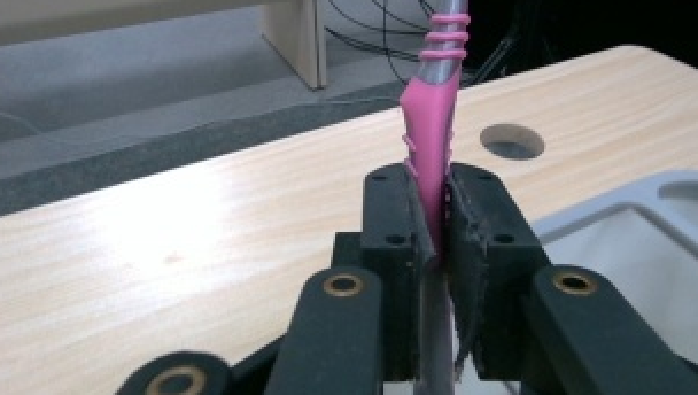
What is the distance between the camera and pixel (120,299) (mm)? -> 274
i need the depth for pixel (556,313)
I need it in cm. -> 6
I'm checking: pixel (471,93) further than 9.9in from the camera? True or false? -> true
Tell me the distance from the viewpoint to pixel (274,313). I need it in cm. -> 26
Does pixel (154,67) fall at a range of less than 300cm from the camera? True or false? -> true
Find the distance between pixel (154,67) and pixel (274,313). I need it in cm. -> 185
